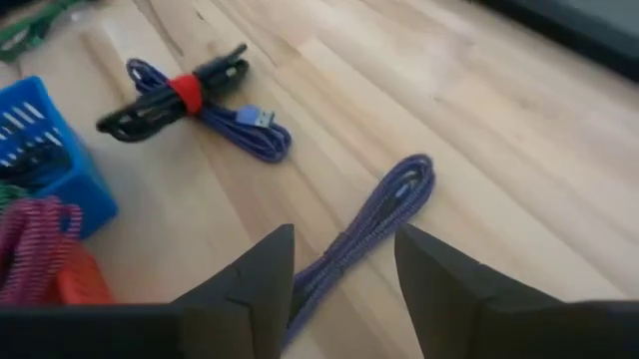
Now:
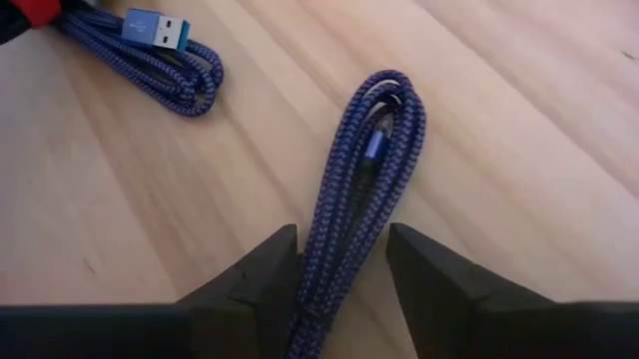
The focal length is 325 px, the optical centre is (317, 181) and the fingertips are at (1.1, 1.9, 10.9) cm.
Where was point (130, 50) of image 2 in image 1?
[239, 127]
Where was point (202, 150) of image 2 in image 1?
[277, 181]
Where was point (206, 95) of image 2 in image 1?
[281, 152]
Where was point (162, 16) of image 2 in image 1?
[260, 110]
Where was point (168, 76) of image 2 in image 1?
[259, 140]
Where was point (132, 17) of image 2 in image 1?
[243, 111]
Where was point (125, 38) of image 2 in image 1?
[237, 121]
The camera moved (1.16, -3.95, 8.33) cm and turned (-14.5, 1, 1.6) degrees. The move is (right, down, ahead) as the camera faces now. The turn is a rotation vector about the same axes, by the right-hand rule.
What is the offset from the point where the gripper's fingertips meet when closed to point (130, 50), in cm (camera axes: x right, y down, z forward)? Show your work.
In image 1: (239, 127)
Lens distortion: small
With the camera's turn undone = (239, 127) rotated by (14.5, -1, -1.6) degrees = (224, 39)
Shift in x = 224 − 130 = 94 px
Pixels from centre = 224 − 317 = -93 px
Depth = (focal length × move right − pixels from centre × move ahead) ÷ shift = (325 × 1.16 − (-93) × 8.33) ÷ 94 = (377 − (-774.69)) ÷ 94 = 1151.69 ÷ 94 = 12.3 cm
Right of the camera = (x − centre x) × depth ÷ focal length = (130 − 317) × 12.3 ÷ 325 = -7.1 cm
Down from the camera = (y − centre y) × depth ÷ focal length = (50 − 181) × 12.3 ÷ 325 = -5.0 cm
Offset = (right, down, depth) − fingertips = (-7.1, -5.0, 12.3) − (1.1, 1.9, 10.9) = (-8.2, -6.9, 1.4) cm
Is that point where the fingertips would close? no
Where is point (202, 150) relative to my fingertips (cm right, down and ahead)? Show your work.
In image 1: (277, 181)
Lens distortion: small
With the camera's turn undone = (277, 181) rotated by (14.5, -1, -1.6) degrees = (269, 98)
Shift in x = 269 − 202 = 67 px
Pixels from centre = 269 − 317 = -48 px
Depth = (focal length × move right − pixels from centre × move ahead) ÷ shift = (325 × 1.16 − (-48) × 8.33) ÷ 67 = (377 − (-399.84)) ÷ 67 = 776.84 ÷ 67 = 11.6 cm
Right of the camera = (x − centre x) × depth ÷ focal length = (202 − 317) × 11.6 ÷ 325 = -4.1 cm
Down from the camera = (y − centre y) × depth ÷ focal length = (150 − 181) × 11.6 ÷ 325 = -1.1 cm
Offset = (right, down, depth) − fingertips = (-4.1, -1.1, 11.6) − (1.1, 1.9, 10.9) = (-5.2, -3.0, 0.7) cm
Is that point where the fingertips would close? no
